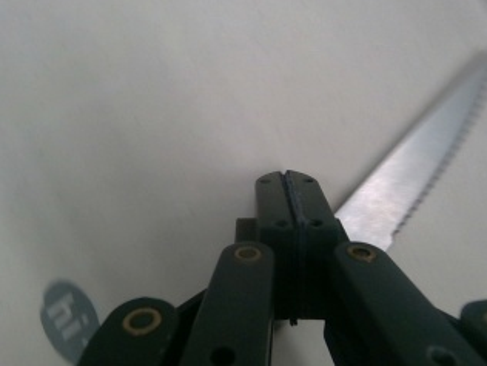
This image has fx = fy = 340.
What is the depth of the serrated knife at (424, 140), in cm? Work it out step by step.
Real span ~ 1.7 cm
Opposite edges: (410, 128), (449, 162)
Span in pixels = sqrt((449 - 410)**2 + (162 - 128)**2) = 52 px
Depth = focal length * real span / span in pixels = 340 * 1.7 / 52 = 11.1 cm
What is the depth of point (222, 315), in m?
0.054
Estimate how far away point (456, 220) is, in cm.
11.0
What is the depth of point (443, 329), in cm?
5.0
